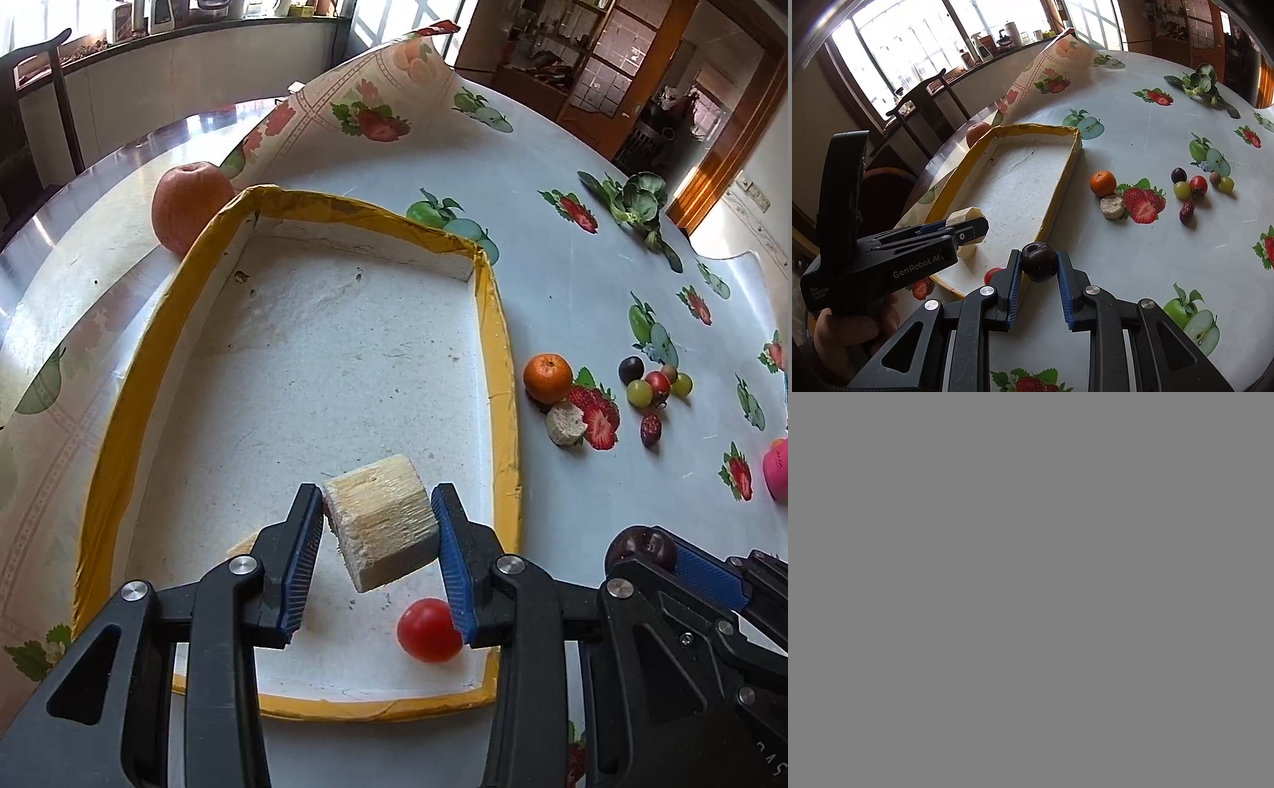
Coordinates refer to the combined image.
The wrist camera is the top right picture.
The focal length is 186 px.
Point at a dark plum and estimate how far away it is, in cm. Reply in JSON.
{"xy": [1040, 262], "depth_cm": 11.0}
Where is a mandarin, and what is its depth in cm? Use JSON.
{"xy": [1103, 183], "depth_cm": 22.0}
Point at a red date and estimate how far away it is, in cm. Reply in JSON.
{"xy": [1186, 212], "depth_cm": 17.1}
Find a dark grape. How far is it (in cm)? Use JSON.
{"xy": [1178, 175], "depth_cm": 19.7}
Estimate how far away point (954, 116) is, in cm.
104.0
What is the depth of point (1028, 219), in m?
0.255
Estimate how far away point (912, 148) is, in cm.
94.8
